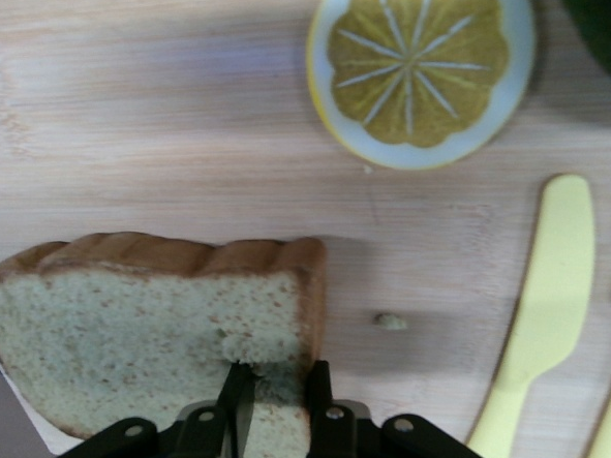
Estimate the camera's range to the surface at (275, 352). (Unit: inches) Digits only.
5.7
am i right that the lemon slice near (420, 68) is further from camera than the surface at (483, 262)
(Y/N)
N
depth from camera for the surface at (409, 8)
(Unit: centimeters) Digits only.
10.1
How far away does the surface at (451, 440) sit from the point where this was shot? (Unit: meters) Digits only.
0.101
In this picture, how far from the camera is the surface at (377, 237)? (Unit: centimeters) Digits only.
13.6
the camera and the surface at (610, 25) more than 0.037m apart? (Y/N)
Y
